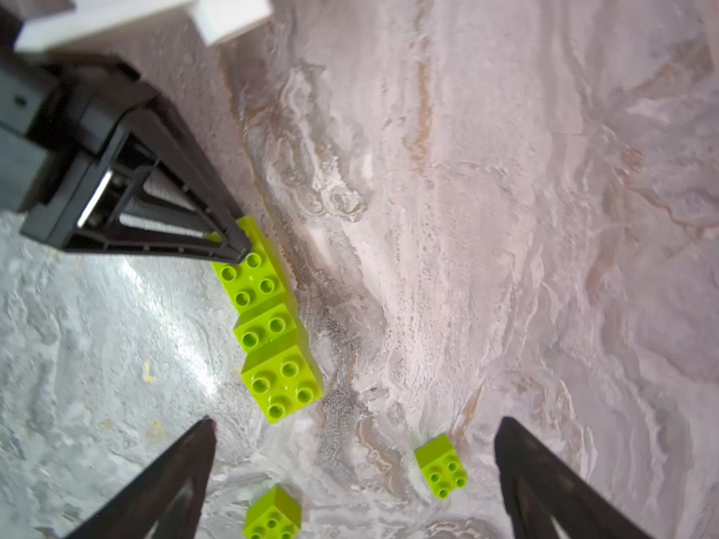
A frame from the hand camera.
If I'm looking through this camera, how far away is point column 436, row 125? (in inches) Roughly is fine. 9
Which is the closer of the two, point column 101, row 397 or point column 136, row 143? point column 136, row 143
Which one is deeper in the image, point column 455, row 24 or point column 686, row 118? point column 686, row 118
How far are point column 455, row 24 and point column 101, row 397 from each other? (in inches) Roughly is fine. 14
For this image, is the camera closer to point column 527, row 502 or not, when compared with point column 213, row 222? yes
